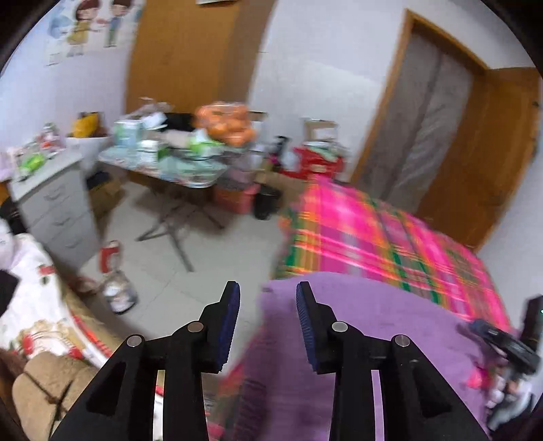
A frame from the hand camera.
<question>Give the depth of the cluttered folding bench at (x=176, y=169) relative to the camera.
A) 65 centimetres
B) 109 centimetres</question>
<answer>A</answer>
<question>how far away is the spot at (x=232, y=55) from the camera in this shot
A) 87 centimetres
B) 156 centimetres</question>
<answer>A</answer>
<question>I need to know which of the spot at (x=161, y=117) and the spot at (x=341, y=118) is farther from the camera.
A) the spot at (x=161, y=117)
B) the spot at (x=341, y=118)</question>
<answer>B</answer>
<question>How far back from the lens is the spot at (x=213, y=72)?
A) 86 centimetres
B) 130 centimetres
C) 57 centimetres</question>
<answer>A</answer>
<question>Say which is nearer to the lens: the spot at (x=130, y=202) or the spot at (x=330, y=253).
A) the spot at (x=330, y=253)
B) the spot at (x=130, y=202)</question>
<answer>A</answer>
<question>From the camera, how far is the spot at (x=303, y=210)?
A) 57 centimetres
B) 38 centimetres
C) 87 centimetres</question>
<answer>B</answer>
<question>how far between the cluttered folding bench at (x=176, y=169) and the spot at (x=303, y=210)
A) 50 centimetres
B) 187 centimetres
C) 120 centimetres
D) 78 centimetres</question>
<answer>A</answer>
